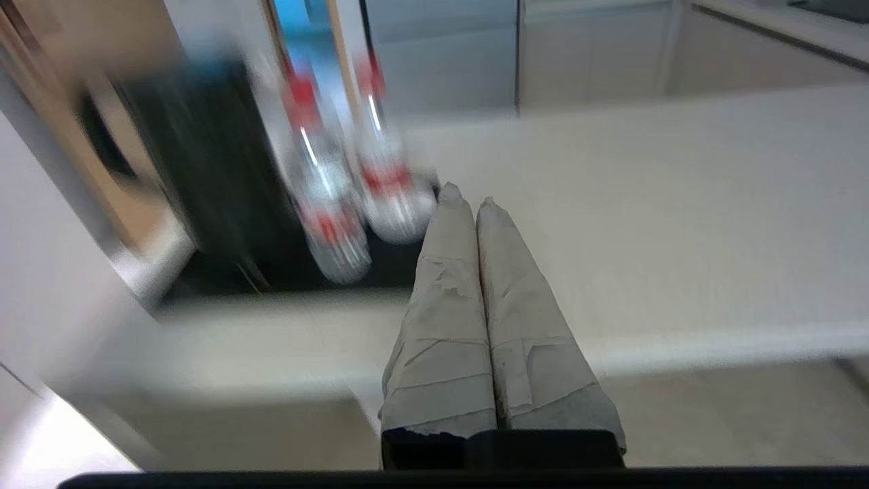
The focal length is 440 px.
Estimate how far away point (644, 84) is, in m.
2.04
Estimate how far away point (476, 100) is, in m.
1.94
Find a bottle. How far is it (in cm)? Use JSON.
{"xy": [321, 180], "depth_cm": 49.1}
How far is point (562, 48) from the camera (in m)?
1.93
